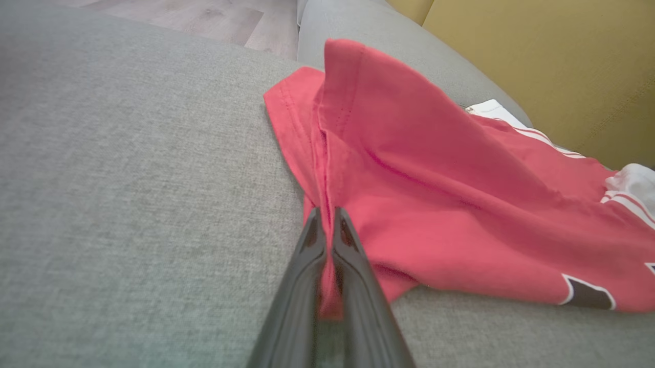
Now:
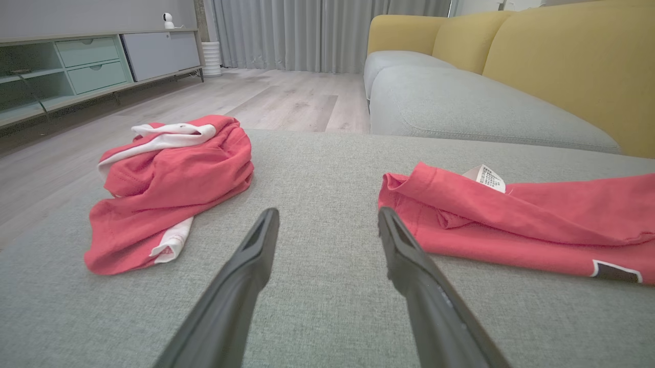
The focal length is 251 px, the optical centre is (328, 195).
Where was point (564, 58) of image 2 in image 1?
[504, 26]
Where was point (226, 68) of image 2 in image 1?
out of view
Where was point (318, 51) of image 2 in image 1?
out of view
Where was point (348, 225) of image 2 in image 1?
[170, 246]
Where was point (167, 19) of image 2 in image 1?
out of view
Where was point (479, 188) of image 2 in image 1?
moved
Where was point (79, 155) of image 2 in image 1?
out of view
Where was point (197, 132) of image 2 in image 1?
out of view
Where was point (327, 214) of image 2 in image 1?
[124, 210]
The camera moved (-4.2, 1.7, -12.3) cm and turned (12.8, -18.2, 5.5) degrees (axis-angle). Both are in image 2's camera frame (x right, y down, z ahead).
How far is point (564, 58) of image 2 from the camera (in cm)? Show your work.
Same point in image 1: (504, 26)
Lens distortion: too large to triangulate
Estimated depth: about 82.1 cm
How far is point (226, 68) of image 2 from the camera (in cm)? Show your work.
Same point in image 1: out of view, so can't triangulate
Estimated depth: about 348.6 cm
